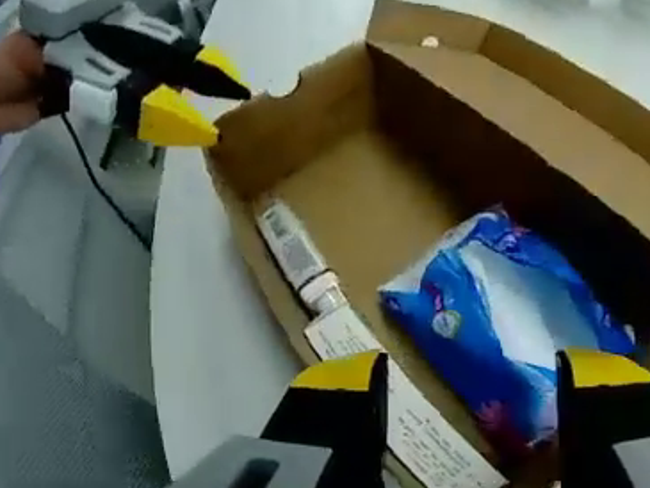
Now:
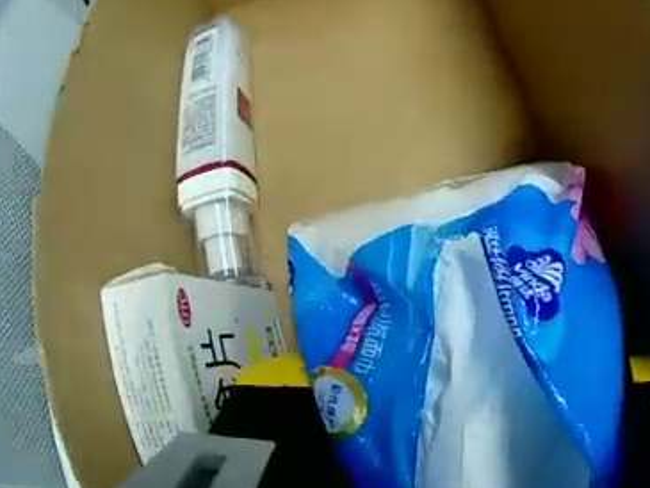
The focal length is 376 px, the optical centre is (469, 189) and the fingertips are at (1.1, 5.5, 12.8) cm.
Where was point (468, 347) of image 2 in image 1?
[489, 279]
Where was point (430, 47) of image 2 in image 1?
[389, 181]
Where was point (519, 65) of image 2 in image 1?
[445, 173]
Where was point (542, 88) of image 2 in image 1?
[462, 179]
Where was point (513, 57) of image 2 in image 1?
[440, 169]
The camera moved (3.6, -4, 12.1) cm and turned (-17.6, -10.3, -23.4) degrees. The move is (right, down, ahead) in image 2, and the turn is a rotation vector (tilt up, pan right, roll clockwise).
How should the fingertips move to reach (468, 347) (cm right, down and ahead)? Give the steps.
Same point in image 1: (489, 279)
Lens distortion: small
Without the rotation = (489, 279) rotated by (17.6, 10.3, 23.4) degrees = (541, 179)
Shift in y = 179 - 347 = -168 px
Pixels from centre = 179 - 189 = -10 px
Depth = (focal length * move down - pixels from centre * move ahead) / shift = (376 * (-4) - (-10) * 12.1) / (-168) = (-1504 - (-121)) / (-168) = -1383 / (-168) = 8.2 cm
Right of the camera ≈ 0.0 cm
Down from the camera ≈ 3.7 cm
Offset = (right, down, depth) - fingertips = (0.0, 3.7, 8.2) - (1.1, 5.5, 12.8) = (-1.1, -1.8, -4.6) cm
Is that point where the fingertips would close? no
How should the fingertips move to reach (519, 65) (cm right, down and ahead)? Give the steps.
Same point in image 1: (445, 173)
Lens distortion: too large to triangulate
Estimated depth ≈ 14.6 cm
Right of the camera ≈ 2.0 cm
Down from the camera ≈ -5.1 cm
Offset = (right, down, depth) - fingertips = (2.0, -5.1, 14.6) - (1.1, 5.5, 12.8) = (0.9, -10.6, 1.8) cm
Is that point where the fingertips would close? no
